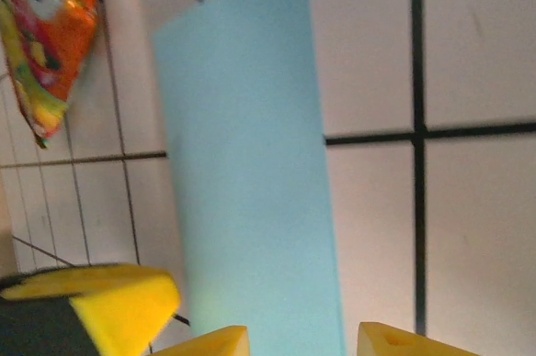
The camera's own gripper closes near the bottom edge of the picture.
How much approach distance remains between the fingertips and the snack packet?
17 cm
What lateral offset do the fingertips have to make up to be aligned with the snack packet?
left by 15 cm
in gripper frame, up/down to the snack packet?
up by 8 cm
